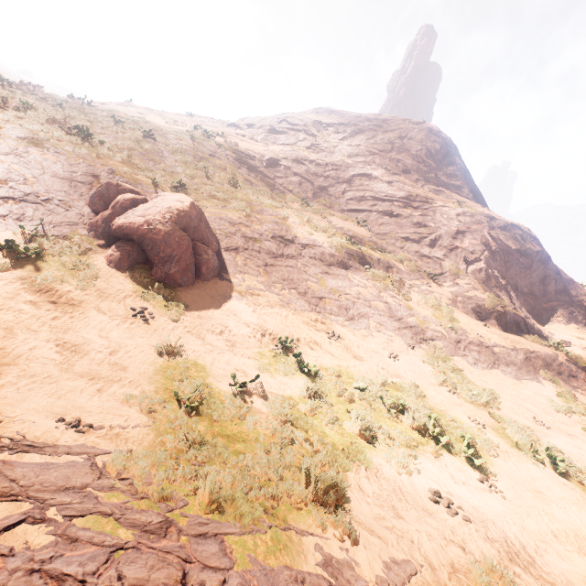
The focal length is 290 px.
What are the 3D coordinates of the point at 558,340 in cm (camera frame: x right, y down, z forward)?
(1824, 324, 2016)

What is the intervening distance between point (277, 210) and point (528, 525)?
15.8 metres

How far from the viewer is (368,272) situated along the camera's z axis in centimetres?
1669

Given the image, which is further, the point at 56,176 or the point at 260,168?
the point at 260,168

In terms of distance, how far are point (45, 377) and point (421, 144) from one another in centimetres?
4299

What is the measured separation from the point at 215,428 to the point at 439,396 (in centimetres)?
845

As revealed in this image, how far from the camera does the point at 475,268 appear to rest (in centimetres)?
2161

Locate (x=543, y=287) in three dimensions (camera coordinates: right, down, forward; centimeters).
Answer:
(2241, -53, 2622)

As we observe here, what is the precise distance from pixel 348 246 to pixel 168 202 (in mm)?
9956

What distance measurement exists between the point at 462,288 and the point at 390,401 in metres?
13.8

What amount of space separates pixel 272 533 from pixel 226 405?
3.23 metres

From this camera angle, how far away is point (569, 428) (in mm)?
11492

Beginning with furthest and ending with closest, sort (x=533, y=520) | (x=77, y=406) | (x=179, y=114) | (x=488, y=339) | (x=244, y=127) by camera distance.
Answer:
(x=244, y=127), (x=179, y=114), (x=488, y=339), (x=533, y=520), (x=77, y=406)

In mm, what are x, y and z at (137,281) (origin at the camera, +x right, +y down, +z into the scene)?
(-5251, -387, 9914)

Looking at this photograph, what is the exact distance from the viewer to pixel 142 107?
27.5m

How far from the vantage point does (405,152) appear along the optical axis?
1374 inches

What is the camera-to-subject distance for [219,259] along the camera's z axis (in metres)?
12.5

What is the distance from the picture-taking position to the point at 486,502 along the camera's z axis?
6.11 m

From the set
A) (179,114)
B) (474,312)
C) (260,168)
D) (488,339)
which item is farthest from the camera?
(179,114)

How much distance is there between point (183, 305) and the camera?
31.4ft

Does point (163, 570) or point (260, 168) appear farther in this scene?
point (260, 168)

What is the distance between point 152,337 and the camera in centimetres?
793

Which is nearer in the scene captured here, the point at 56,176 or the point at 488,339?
the point at 56,176
